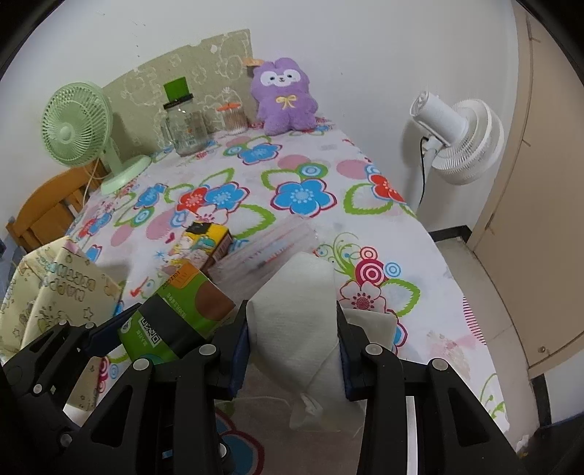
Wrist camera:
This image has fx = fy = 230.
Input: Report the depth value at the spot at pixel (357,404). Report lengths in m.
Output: 0.072 m
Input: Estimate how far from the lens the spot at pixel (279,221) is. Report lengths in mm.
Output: 252 mm
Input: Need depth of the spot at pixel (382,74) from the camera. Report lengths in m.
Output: 0.461 m
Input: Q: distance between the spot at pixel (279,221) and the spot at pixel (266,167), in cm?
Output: 13.7 cm
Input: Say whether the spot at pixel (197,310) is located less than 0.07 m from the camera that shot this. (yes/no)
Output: no
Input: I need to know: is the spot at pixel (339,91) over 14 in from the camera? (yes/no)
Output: yes
